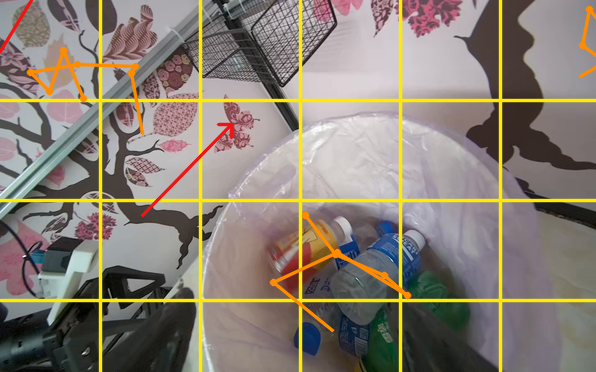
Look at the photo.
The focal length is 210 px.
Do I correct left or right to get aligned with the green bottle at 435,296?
Right
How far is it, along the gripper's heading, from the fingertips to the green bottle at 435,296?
3.9 inches
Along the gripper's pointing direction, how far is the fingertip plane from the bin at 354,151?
7.6 inches
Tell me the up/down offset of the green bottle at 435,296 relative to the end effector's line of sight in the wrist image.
5.7 inches down
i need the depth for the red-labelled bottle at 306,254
10.7 inches
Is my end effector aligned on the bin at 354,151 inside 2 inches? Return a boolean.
False
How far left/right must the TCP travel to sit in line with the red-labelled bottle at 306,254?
1.0 inches to the right
